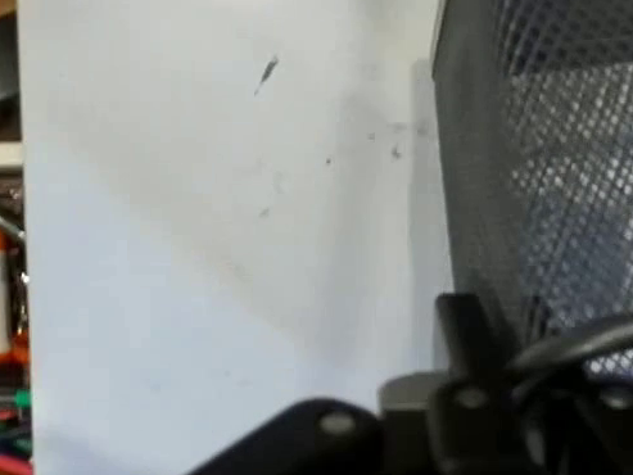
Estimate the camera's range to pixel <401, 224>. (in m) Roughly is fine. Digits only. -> 0.25
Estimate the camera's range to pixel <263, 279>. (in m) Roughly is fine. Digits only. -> 0.25
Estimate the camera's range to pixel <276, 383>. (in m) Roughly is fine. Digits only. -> 0.25
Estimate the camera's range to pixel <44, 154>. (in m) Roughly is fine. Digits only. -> 0.25
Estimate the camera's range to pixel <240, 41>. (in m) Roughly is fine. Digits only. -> 0.25
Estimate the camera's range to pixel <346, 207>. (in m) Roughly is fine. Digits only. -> 0.25
